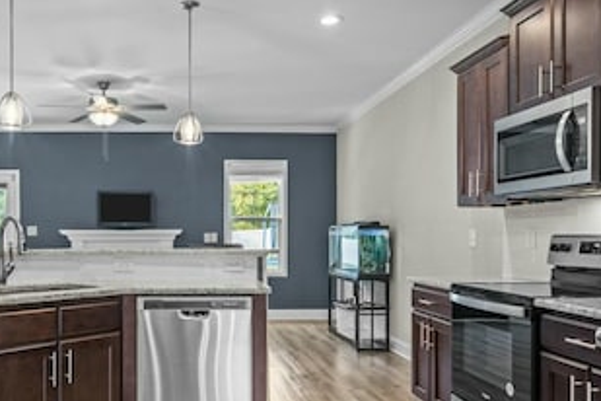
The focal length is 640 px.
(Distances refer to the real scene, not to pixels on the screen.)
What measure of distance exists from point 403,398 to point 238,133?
5145 mm

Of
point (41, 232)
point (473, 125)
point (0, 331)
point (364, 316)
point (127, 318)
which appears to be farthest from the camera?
point (41, 232)

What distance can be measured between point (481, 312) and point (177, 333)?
5.06ft

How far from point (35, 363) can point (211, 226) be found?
6.12 m

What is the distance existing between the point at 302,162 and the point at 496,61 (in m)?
5.23

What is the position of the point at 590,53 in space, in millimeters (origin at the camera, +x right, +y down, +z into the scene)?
(1255, -644, 3113)

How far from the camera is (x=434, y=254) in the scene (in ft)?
18.7

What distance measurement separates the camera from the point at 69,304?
295 cm

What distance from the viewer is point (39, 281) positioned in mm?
3959

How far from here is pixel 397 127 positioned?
6.66 m

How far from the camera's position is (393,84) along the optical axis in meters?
6.74

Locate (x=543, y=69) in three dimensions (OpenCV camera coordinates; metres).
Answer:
(1.18, -0.65, 3.46)

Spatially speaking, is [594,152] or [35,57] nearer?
[594,152]

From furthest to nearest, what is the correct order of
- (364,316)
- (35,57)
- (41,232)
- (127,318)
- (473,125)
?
(41,232) → (364,316) → (35,57) → (473,125) → (127,318)

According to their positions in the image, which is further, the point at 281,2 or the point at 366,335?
the point at 366,335

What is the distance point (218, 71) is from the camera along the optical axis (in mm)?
6084

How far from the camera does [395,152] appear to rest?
6.73 meters

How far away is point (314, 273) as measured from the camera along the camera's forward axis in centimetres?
895

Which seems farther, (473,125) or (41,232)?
(41,232)

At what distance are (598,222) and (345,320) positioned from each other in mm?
3938

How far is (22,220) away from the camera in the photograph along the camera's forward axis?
27.5ft

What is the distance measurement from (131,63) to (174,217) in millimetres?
3411

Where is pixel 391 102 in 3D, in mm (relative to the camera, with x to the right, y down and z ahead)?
(896, -998, 6876)
